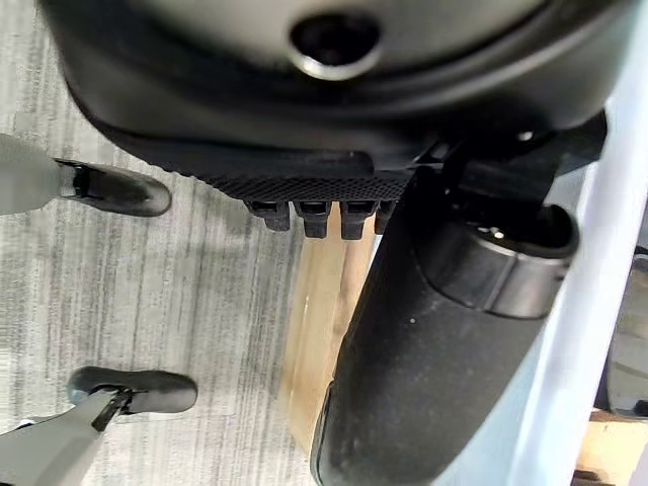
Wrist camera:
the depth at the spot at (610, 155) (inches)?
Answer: roughly 7.3 in
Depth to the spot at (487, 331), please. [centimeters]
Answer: roughly 6.4 cm
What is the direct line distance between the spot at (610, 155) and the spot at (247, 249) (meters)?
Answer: roughly 0.499 m
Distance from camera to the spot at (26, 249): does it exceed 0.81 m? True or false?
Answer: false
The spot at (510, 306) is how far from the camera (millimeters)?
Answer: roughly 61 mm
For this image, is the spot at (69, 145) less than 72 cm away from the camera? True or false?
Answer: true
